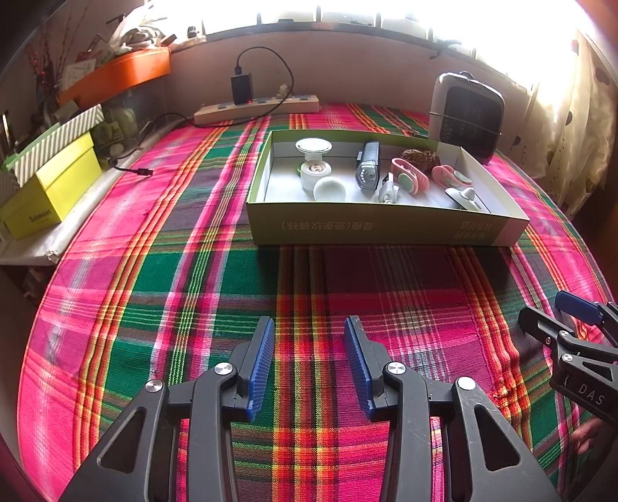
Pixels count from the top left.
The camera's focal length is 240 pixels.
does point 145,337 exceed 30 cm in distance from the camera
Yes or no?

No.

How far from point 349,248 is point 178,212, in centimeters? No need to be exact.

16 cm.

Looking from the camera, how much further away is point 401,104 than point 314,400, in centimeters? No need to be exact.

37 cm.

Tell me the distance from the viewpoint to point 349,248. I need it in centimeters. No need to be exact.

16 cm.

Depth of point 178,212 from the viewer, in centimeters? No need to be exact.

20 cm.

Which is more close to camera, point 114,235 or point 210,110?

Point 114,235.

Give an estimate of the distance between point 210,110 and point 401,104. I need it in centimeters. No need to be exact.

46 cm.

